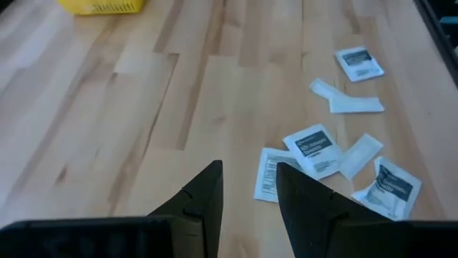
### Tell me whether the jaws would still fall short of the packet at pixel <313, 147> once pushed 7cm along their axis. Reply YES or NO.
YES

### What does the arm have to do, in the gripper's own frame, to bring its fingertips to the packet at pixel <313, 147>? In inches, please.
Go 3.0in to the right, 1.8in down and 5.1in forward.

